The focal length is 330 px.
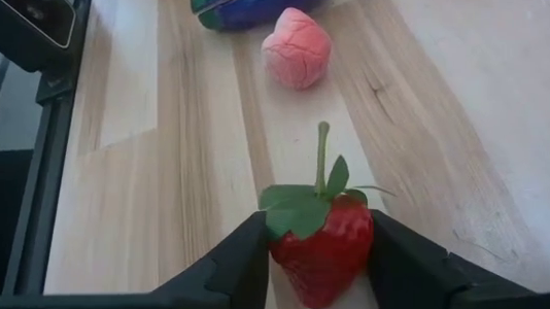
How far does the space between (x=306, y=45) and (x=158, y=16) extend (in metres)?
0.123

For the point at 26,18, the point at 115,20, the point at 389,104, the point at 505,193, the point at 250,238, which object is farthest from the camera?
the point at 115,20

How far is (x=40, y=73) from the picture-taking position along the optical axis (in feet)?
0.703

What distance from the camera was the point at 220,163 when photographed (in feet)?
0.468

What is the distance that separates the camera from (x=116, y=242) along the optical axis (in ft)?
0.455

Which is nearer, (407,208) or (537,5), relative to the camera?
(407,208)

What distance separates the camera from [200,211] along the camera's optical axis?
0.134 meters

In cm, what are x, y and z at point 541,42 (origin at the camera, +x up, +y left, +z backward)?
(4.2, -10.1, -12.5)

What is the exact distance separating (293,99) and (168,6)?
120mm

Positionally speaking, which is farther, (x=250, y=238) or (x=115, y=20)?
(x=115, y=20)

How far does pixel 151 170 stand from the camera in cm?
15.2

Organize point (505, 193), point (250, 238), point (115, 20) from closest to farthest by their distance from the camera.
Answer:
point (250, 238)
point (505, 193)
point (115, 20)

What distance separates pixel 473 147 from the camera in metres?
0.113

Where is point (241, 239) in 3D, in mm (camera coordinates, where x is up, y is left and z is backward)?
(-21, 8, -82)

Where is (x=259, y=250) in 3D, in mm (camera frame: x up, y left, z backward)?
(-24, 4, -81)

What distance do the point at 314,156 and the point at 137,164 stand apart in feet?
0.273

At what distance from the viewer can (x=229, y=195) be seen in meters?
0.134

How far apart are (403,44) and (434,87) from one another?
1.03 inches

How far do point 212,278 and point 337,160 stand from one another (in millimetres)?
69

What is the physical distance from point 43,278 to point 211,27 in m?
0.140

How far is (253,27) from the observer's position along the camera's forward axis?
178 millimetres

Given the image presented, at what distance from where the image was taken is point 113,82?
0.191 metres

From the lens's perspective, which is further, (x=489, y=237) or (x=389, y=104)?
(x=389, y=104)
